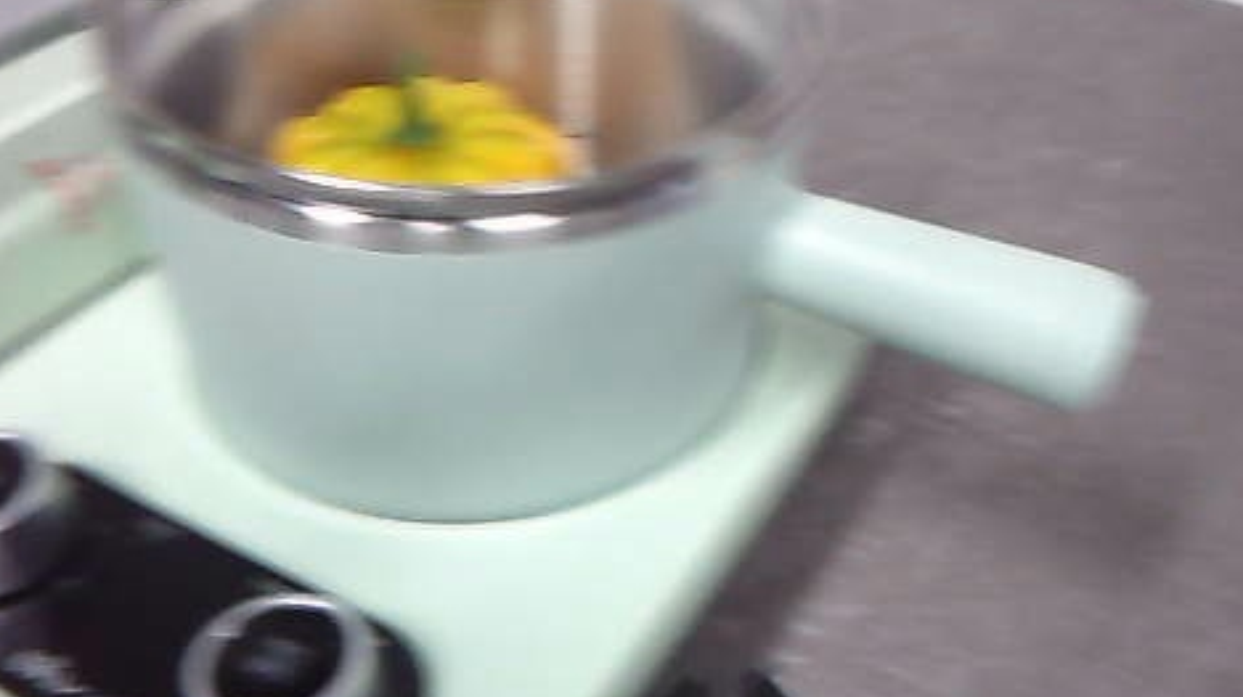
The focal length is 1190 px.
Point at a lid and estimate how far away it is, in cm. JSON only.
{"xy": [253, 11], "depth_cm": 28.8}
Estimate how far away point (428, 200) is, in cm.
22.0
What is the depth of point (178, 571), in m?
0.264
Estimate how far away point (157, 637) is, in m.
0.251
